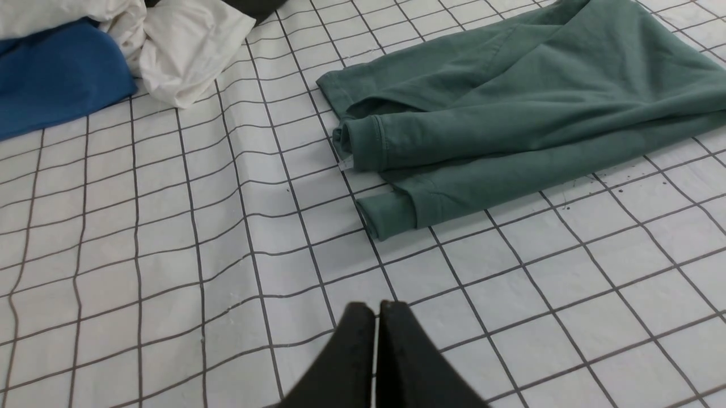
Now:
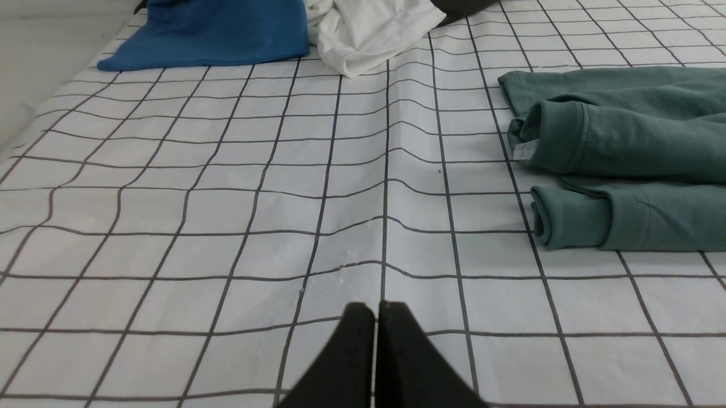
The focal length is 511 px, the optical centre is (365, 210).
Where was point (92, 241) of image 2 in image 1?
[3, 351]
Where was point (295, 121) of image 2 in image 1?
[147, 171]
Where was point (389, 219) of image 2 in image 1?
[256, 253]
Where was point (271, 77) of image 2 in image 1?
[109, 127]
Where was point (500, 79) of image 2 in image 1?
[317, 82]
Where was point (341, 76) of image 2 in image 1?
[176, 108]
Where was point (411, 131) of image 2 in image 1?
[255, 159]
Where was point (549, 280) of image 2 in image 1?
[385, 265]
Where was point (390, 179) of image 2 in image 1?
[248, 215]
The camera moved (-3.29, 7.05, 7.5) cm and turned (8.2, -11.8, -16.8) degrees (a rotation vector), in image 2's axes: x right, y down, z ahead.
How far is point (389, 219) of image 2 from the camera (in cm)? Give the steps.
Same point in image 1: (256, 253)
Lens distortion: small
Corrected for the turn = (256, 253) rotated by (-8.2, 11.8, 16.8) degrees = (342, 307)
Shift in y = 307 − 219 = 88 px
Pixels from centre = 307 − 210 = 97 px
Depth = (focal length × move down − pixels from centre × move ahead) ÷ shift = (511 × 7.05 − 97 × 7.5) ÷ 88 = (3602.55 − 727.5) ÷ 88 = 2875.05 ÷ 88 = 32.7 cm
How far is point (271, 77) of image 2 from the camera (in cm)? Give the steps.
Same point in image 1: (109, 127)
Lens distortion: small
Corrected for the turn = (109, 127) rotated by (-8.2, 11.8, 16.8) degrees = (253, 154)
Shift in y = 154 − 77 = 77 px
Pixels from centre = 154 − 210 = -56 px
Depth = (focal length × move down − pixels from centre × move ahead) ÷ shift = (511 × 7.05 − (-56) × 7.5) ÷ 77 = (3602.55 − (-420)) ÷ 77 = 4022.55 ÷ 77 = 52.2 cm
